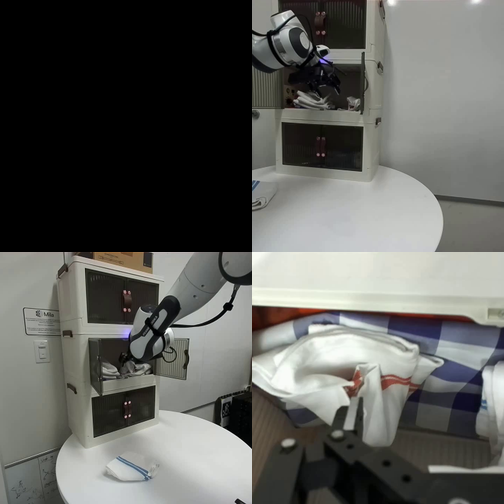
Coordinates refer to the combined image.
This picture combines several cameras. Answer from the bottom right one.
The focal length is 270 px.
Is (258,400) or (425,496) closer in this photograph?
(425,496)

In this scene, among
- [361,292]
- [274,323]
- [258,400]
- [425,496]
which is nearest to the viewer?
[425,496]

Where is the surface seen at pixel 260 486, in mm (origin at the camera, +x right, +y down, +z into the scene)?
(-37, 34, 86)

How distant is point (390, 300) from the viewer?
7.61 inches

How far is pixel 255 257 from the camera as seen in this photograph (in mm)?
221

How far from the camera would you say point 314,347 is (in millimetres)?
225

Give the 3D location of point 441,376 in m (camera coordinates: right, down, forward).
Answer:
(0.064, -0.001, 0.274)

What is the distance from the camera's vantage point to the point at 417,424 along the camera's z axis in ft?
1.223

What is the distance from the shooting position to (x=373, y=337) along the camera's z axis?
0.220 m

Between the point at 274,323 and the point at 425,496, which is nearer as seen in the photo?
the point at 425,496

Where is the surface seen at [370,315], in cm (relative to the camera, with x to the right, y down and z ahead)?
(-0.6, -5.1, 22.2)

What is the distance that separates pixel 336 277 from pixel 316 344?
5.5 centimetres

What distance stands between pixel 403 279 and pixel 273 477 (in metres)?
0.157

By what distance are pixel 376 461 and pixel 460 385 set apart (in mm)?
213

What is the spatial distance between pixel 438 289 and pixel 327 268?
0.085 meters

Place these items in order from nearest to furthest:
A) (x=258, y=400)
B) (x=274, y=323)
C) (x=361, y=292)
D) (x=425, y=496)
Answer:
(x=425, y=496) → (x=361, y=292) → (x=274, y=323) → (x=258, y=400)

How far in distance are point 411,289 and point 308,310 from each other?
0.317ft

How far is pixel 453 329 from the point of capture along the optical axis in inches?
8.38

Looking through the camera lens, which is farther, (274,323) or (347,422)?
(274,323)

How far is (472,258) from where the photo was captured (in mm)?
193

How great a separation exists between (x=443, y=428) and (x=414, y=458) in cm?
6.4

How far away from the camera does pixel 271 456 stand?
10.0 centimetres

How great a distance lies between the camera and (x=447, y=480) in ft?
0.276
